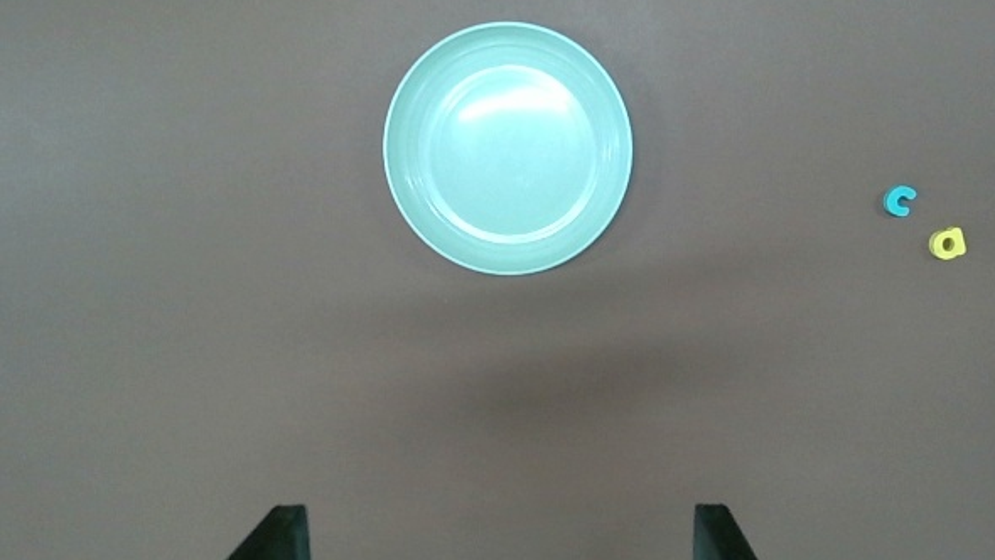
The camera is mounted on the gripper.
According to the wrist camera, the green plate seen at 508,142 sits relative to the claw's center line at 13.5 cm up.
The axial distance from the jaws to the green plate seen at 508,142 is 38.3 cm.
